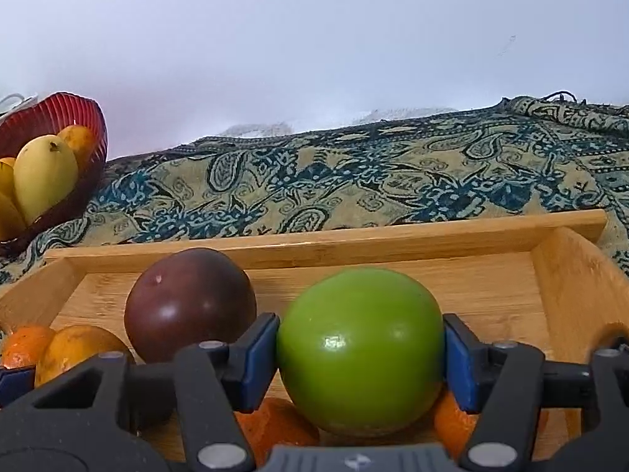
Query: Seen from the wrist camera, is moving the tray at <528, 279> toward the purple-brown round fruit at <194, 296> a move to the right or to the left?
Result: Left
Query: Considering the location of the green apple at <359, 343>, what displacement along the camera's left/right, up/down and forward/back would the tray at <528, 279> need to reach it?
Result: 8.3 cm left, then 0.0 cm down, then 10.3 cm back
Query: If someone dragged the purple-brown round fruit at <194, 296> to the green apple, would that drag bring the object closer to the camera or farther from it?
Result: Closer
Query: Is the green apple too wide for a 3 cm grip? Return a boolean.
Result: True
